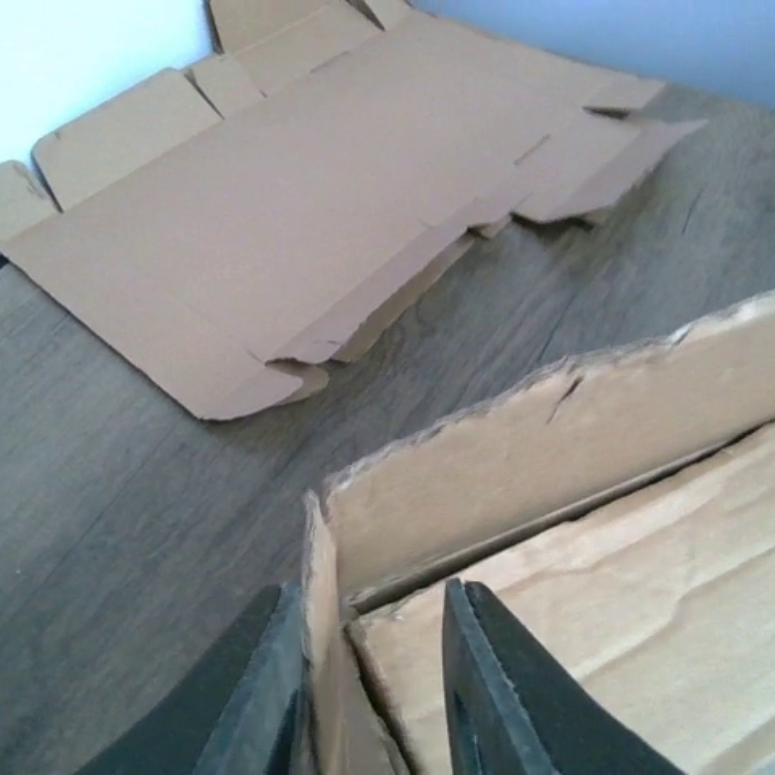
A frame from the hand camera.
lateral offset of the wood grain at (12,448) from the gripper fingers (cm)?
left 22.9 cm
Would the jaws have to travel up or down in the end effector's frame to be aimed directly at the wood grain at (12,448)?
down
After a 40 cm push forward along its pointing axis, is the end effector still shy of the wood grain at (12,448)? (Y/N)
N
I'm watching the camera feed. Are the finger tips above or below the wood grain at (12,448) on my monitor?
below
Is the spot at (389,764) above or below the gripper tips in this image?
below
